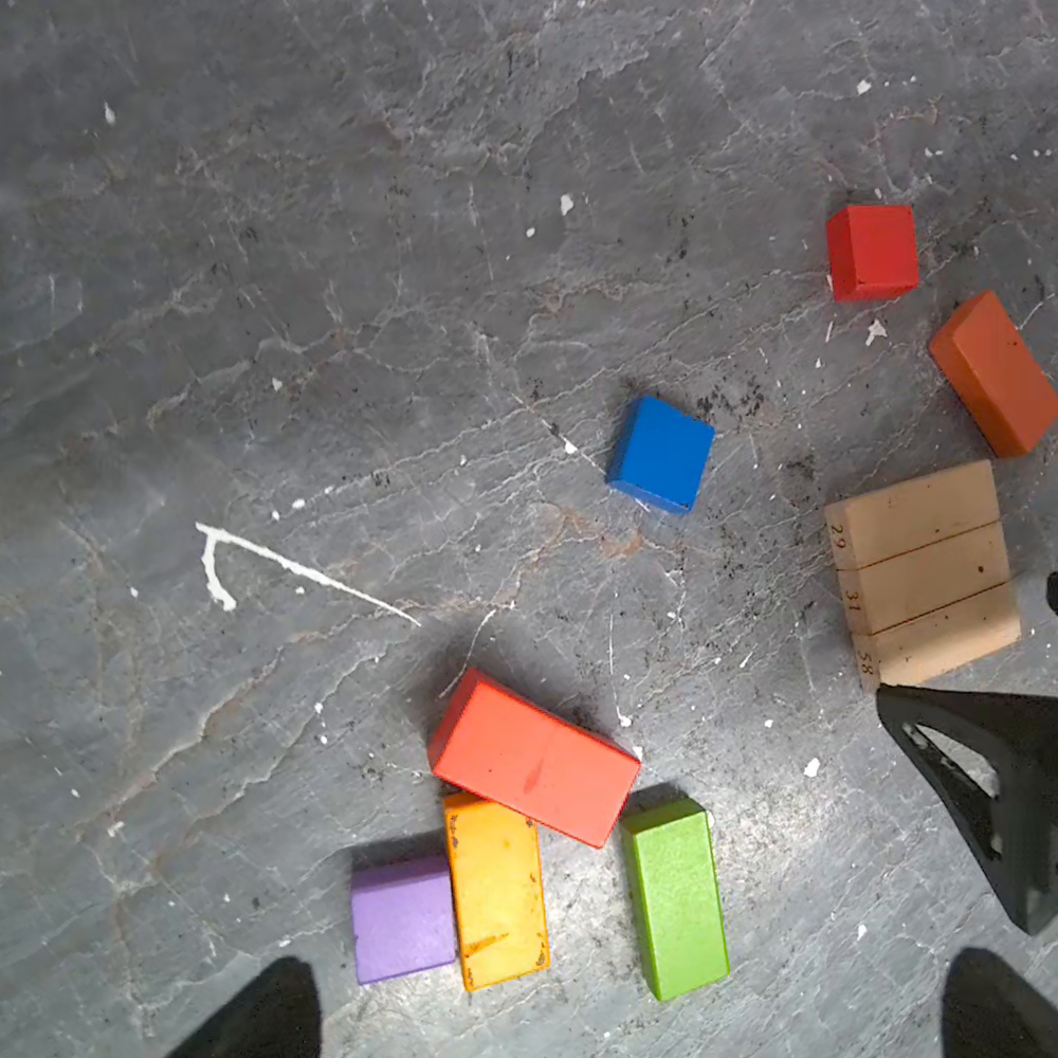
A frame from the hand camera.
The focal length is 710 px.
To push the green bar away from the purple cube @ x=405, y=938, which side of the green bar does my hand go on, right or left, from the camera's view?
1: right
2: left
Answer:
2
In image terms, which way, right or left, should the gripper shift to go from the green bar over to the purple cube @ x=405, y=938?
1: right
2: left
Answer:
2
